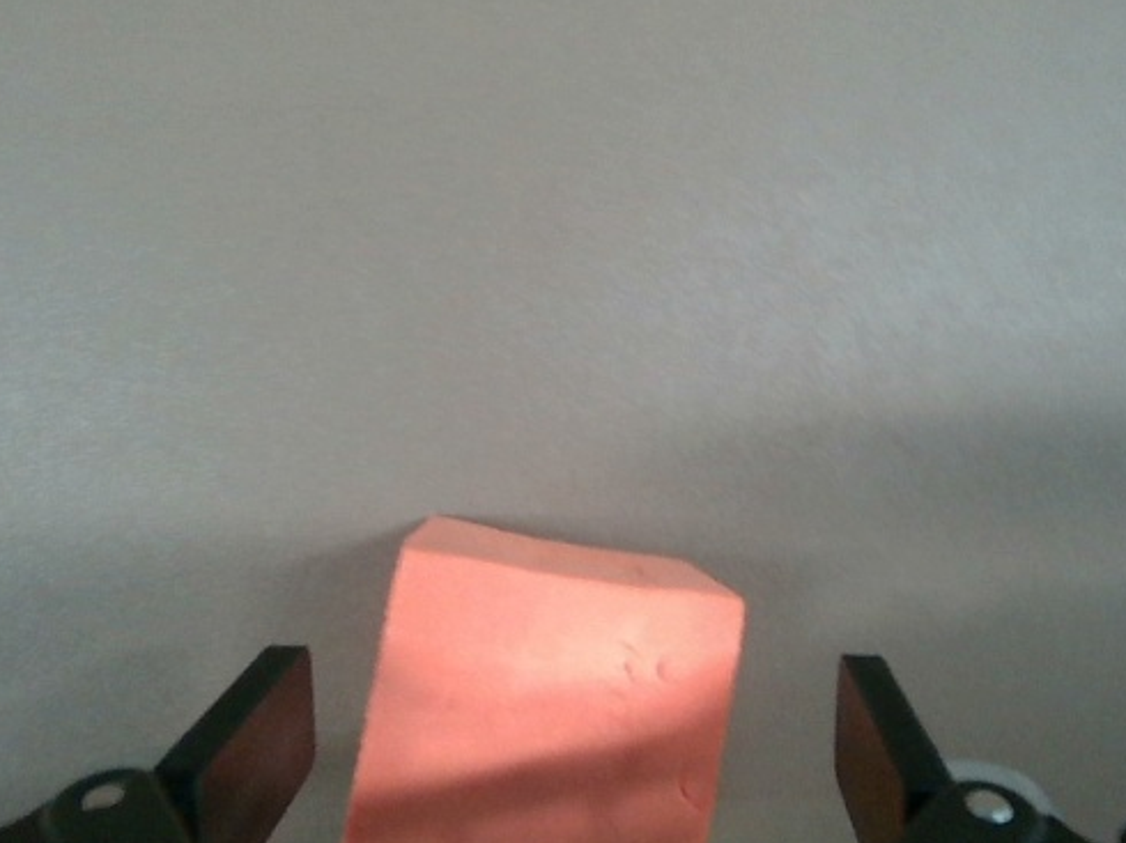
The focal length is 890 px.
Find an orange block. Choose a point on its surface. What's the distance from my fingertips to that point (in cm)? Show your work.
Where the fingertips would meet: pixel (576, 704), depth: about 16.4 cm
Orange block: pixel (550, 697), depth: about 14.9 cm
Forward = object depth - fingertip depth = 14.9 - 16.4 = -1.5 cm
Right of the fingertips: about -0.3 cm
Down from the fingertips: about -0.7 cm
Total distance = sqrt(forward^2 + right^2 + down^2) = sqrt((-1.5)^2 + (-0.3)^2 + (-0.7)^2) = 1.7 cm
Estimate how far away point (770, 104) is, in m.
0.227
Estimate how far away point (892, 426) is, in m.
0.226
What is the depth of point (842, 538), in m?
0.222
